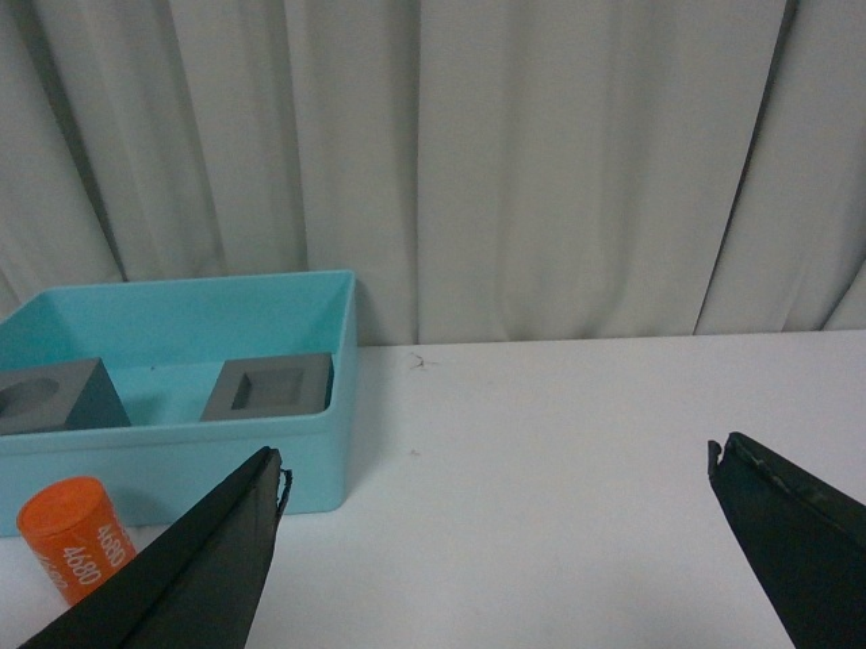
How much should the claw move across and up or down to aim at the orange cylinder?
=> 21.9 cm left and 19.3 cm down
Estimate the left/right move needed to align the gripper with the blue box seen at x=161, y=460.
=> 19.4 cm left
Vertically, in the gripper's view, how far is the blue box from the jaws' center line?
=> 19.0 cm down
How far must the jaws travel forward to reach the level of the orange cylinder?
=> 13.4 cm
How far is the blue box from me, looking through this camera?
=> 36.5 cm
